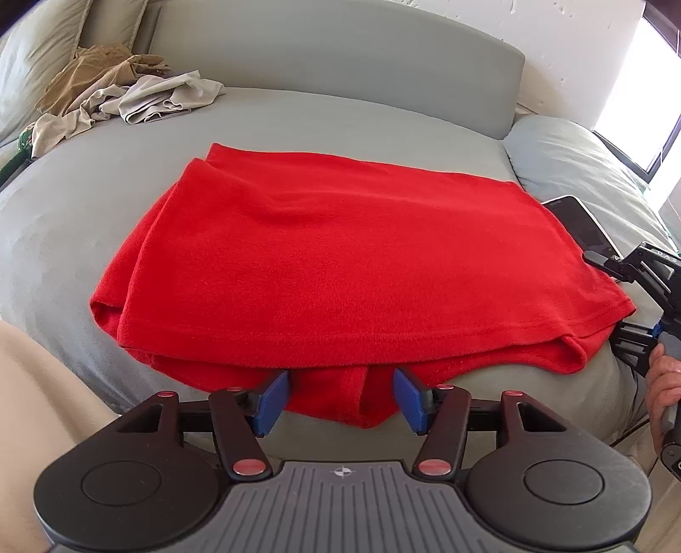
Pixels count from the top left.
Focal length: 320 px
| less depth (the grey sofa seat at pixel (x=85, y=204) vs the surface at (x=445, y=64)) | grey sofa seat at pixel (x=85, y=204) |
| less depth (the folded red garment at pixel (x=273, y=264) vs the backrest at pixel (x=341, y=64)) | folded red garment |
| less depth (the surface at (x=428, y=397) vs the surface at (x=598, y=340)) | surface at (x=428, y=397) |
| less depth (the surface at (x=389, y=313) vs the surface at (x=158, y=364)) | surface at (x=158, y=364) |
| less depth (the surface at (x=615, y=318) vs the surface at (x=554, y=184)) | surface at (x=615, y=318) |
